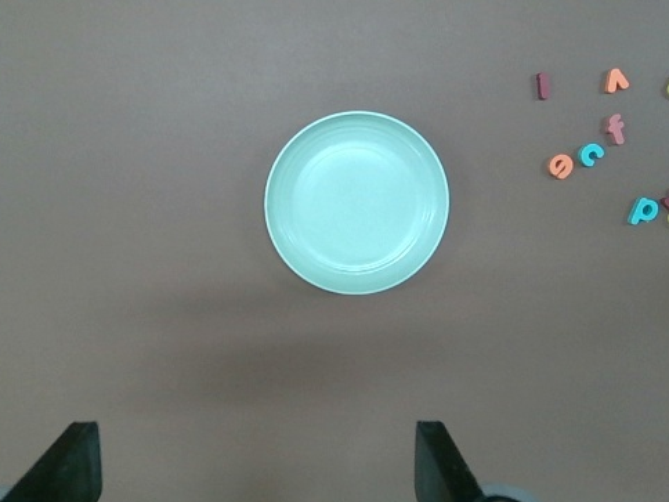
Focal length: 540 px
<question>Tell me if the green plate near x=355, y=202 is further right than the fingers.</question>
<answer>Yes.</answer>
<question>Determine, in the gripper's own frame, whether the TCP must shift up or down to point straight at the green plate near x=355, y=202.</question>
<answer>Up.</answer>
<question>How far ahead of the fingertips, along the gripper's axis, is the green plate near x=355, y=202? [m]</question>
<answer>About 0.432 metres.</answer>
